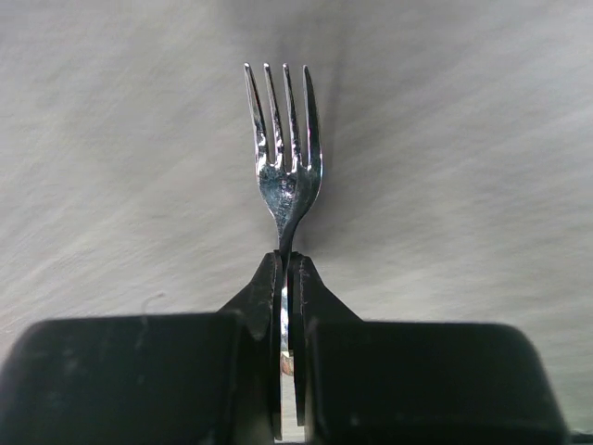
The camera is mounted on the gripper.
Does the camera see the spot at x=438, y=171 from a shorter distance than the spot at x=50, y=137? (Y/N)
Y.
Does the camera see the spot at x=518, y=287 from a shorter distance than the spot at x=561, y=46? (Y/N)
N.
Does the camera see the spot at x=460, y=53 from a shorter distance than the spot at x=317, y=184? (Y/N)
Y.
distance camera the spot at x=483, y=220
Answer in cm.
12.5 centimeters.
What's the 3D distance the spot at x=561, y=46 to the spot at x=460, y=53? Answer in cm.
2.4 centimeters.
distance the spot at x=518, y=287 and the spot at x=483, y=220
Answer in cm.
3.4 centimeters.
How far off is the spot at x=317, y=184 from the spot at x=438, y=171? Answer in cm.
4.1 centimeters.
